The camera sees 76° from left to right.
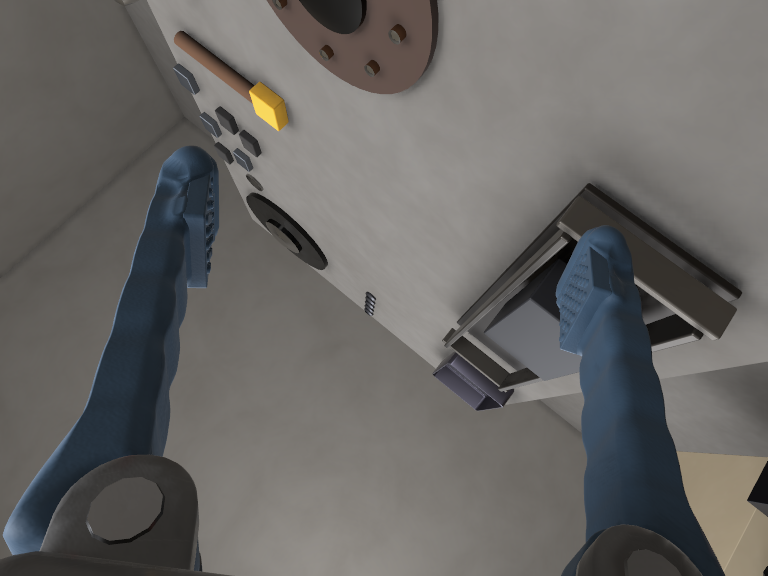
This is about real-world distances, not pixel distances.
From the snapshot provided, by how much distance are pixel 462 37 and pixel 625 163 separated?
151mm

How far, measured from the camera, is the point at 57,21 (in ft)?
7.590

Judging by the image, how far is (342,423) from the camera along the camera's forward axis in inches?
114.77

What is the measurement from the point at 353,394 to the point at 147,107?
223.3 centimetres

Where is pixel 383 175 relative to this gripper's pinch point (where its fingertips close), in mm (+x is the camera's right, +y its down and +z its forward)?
(-6, -123, 453)

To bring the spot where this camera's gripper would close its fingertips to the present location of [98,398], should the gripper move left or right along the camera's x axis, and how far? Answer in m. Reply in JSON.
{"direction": "left", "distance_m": 0.053}

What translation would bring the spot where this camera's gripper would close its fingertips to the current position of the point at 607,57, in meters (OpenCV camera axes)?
(0.131, -0.118, 0.122)

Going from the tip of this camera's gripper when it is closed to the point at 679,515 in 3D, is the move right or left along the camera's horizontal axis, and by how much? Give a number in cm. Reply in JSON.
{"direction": "right", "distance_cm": 4.6}

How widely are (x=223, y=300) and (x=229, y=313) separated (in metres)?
0.095

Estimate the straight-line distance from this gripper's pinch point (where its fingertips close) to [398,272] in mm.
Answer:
723

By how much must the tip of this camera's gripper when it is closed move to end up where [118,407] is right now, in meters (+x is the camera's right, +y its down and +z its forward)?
(-0.049, 0.042, -0.094)

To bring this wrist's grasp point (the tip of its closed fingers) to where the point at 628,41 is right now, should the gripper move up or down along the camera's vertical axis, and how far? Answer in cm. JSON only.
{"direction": "up", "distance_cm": 12.0}

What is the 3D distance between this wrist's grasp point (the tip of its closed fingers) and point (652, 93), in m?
0.221

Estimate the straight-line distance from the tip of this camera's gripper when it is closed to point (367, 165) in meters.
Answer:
0.482

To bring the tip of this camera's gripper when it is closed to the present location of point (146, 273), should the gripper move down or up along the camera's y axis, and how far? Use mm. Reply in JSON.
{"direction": "down", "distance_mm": 19}

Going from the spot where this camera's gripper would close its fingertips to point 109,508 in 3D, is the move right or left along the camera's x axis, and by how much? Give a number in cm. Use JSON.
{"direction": "left", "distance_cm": 4.2}

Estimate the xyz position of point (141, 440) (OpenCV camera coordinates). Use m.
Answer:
(-0.039, 0.025, 0.079)

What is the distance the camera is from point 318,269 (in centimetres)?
129.1

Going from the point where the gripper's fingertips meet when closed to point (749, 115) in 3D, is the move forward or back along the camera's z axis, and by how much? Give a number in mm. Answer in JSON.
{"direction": "forward", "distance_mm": 93}

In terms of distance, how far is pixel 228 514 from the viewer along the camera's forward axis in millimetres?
2742
